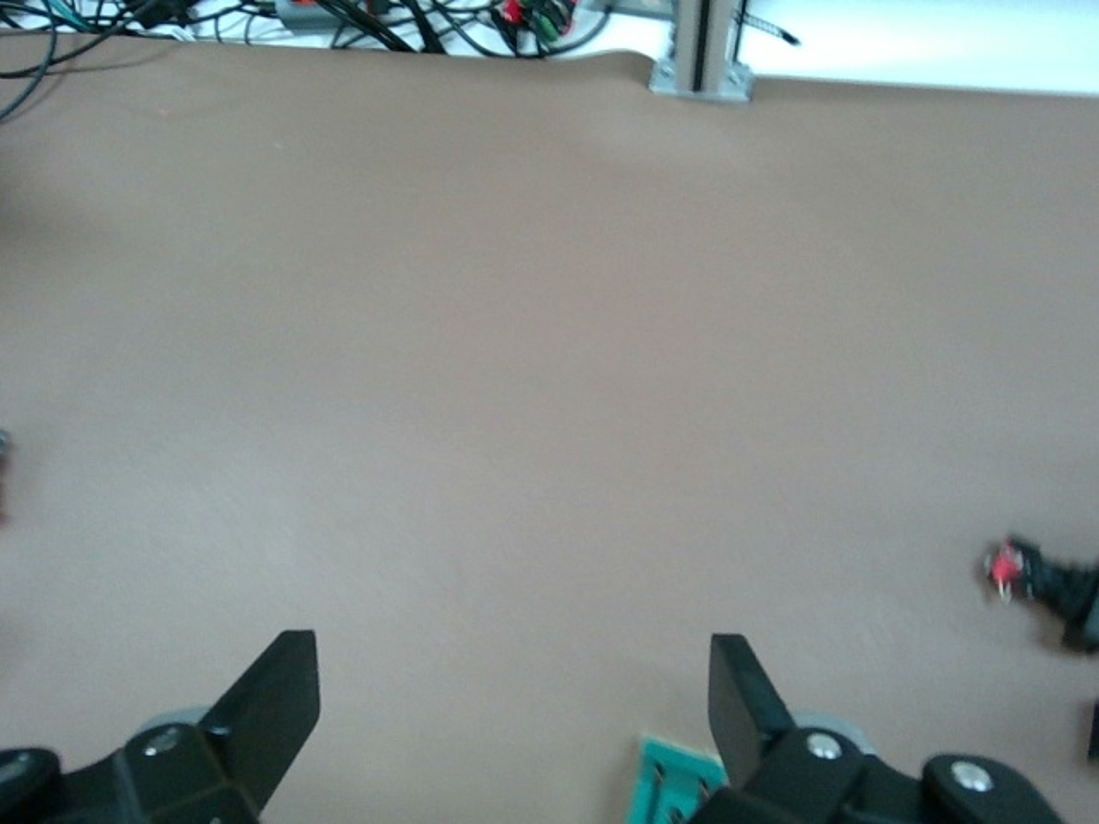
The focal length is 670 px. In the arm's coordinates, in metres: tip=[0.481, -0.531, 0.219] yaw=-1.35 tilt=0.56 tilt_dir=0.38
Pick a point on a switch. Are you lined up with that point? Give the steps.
Switch: at (679, 792)
Spot straight below the gripper: (581, 713)
Gap right in the image ≈ 0.048 m
Gap up in the image ≈ -0.036 m
Image right, in the arm's axes = (cos(yaw), sin(yaw)) = (cos(-1.35), sin(-1.35)) = (0.219, -0.976)
Image up, in the arm's axes = (-sin(yaw), cos(yaw)) = (0.976, 0.219)
Move = gap right * image right + gap up * image up = 0.048 * (0.219, -0.976) + (-0.036) * (0.976, 0.219) = (-0.025, -0.055) m
Goal = tip + move = (0.481, -0.531) + (-0.025, -0.055) = (0.456, -0.586) m
Length of the move = sqrt((-0.025)^2 + (-0.055)^2) = 0.060 m
Lined up (within 0.02 m)? 0.060 >= 0.02, so no
